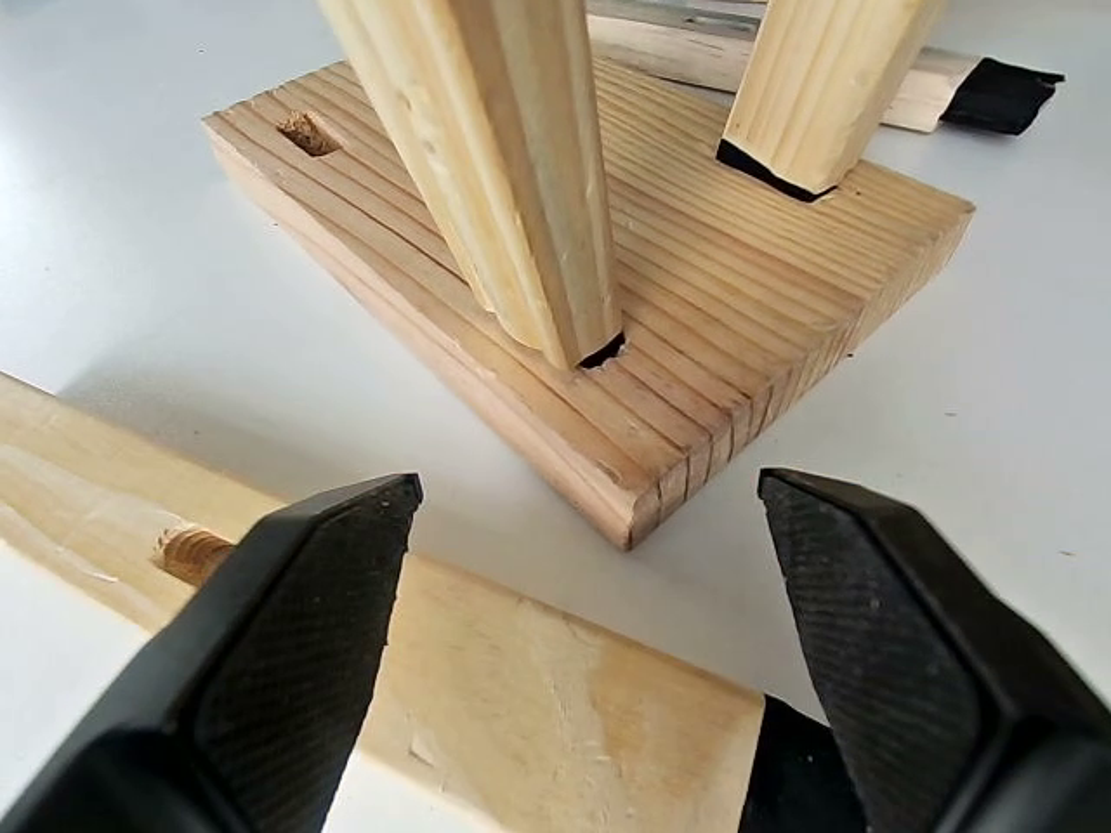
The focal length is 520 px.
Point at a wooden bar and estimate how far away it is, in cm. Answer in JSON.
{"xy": [830, 61], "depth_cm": 12.9}
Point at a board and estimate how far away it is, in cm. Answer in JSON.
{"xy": [750, 287], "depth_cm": 13.8}
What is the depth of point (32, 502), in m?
0.118
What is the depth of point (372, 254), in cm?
15.4
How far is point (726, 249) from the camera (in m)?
0.147
